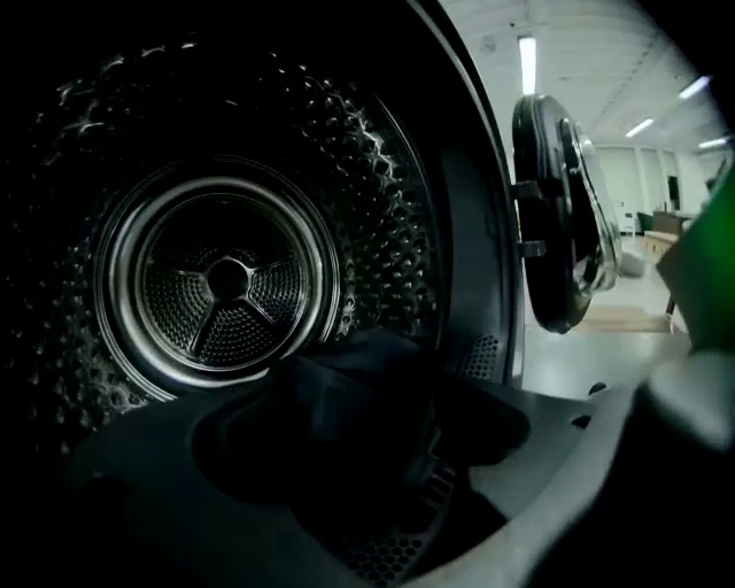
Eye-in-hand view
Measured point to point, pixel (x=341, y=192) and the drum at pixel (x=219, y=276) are 0.338 m apart.
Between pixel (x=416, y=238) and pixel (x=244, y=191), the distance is 0.411 m.
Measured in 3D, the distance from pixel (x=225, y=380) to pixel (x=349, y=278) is 0.407 m.
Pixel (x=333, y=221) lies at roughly 0.442 m from the camera.
